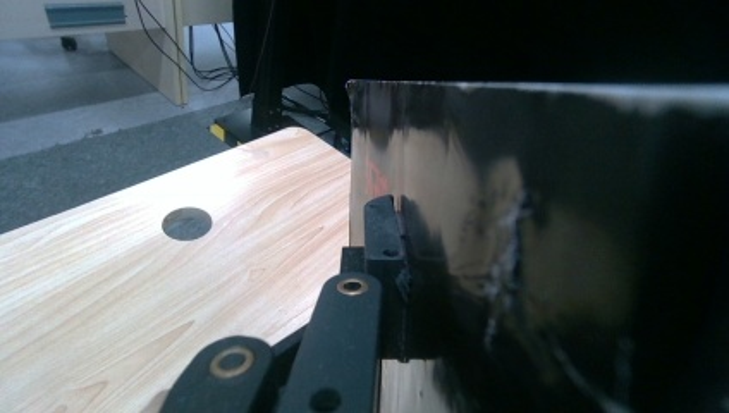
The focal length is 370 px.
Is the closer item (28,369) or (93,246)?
(28,369)

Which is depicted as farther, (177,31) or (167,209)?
(177,31)

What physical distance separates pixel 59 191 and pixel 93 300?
106.3 cm

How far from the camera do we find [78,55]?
1678 millimetres

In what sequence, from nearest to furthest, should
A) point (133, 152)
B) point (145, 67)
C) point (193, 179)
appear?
1. point (193, 179)
2. point (133, 152)
3. point (145, 67)

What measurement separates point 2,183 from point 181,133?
547 millimetres

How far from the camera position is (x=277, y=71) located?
1421 mm

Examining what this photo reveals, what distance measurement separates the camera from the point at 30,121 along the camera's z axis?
1.297 metres

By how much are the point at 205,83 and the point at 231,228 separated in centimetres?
152.8

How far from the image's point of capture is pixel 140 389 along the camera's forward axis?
0.917 ft

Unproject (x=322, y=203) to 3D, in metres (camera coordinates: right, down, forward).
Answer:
(-0.055, -0.003, 0.477)

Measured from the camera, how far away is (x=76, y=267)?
1.106 feet

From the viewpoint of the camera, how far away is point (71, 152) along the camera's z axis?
1.241 meters

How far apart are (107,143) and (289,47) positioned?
0.740m

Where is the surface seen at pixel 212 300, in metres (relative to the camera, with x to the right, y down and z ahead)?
(-0.143, 0.087, 0.347)

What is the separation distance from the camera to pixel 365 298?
70mm

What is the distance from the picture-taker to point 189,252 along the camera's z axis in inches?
14.92

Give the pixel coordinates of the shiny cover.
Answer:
(533,258)
